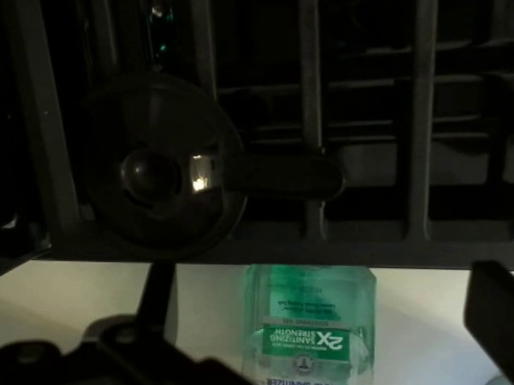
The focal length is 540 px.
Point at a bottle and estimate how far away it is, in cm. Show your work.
Pixel: (309, 302)
Edges: (244, 334), (373, 338)
Size in pixels = sqrt((373 - 244)**2 + (338 - 334)**2) = 129 px
True size ~ 7.0 cm
Depth = focal length * true size / size in pixels = 540 * 7.0 / 129 = 29.3 cm
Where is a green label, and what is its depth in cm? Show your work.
Pixel: (290, 341)
Edges: (263, 339), (348, 345)
Size in pixels = sqrt((348 - 263)**2 + (345 - 339)**2) = 85 px
True size ~ 4.5 cm
Depth = focal length * true size / size in pixels = 540 * 4.5 / 85 = 28.6 cm
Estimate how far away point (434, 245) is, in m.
0.27
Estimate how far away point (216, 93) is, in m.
0.27
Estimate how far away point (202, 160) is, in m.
0.28
